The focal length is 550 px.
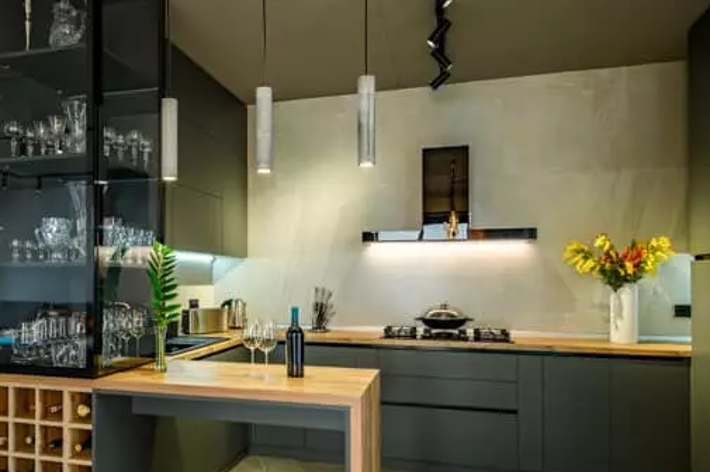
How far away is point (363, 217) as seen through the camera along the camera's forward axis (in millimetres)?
4795

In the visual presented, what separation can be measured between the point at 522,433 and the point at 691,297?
142cm

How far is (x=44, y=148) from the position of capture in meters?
2.48

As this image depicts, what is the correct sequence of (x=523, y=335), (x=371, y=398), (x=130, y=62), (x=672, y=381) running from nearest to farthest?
(x=371, y=398) < (x=130, y=62) < (x=672, y=381) < (x=523, y=335)

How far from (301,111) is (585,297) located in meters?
2.73

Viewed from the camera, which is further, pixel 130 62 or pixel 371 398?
pixel 130 62

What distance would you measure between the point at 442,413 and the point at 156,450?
206 centimetres

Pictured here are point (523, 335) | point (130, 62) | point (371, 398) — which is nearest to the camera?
point (371, 398)

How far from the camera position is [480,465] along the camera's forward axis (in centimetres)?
387

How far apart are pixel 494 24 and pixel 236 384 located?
2.76 meters

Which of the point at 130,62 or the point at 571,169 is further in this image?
the point at 571,169

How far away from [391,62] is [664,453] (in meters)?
3.14

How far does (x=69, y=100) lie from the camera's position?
97.9 inches

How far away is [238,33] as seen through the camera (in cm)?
356

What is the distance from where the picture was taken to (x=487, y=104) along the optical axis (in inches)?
186

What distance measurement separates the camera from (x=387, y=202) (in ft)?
15.7

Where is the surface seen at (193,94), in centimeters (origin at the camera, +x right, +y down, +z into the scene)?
(-116, -99, 388)

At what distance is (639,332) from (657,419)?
2.44 ft

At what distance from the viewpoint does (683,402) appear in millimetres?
3676

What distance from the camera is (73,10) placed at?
2524mm

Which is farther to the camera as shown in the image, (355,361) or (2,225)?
(355,361)

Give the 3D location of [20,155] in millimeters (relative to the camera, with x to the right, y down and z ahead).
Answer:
(-1590, -387, 2457)

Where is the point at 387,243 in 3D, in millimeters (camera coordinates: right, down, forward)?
(242, 81, 4730)
